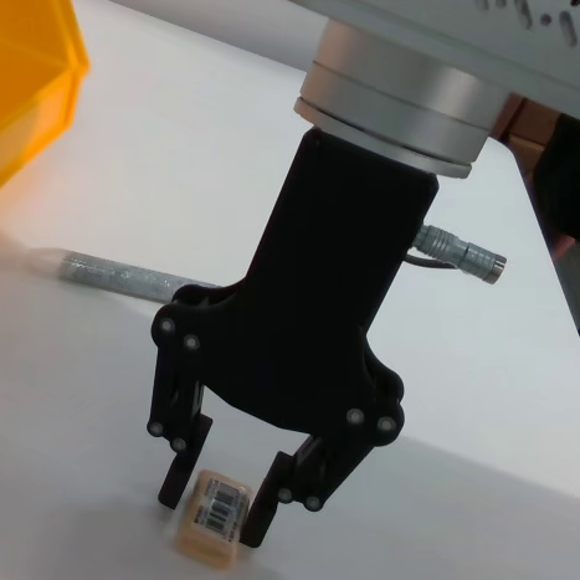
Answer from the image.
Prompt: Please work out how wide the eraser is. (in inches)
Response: 0.9 inches

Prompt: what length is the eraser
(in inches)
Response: 1.3 inches

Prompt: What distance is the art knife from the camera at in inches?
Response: 14.8 inches

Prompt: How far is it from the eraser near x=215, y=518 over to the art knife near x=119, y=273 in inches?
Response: 5.5 inches

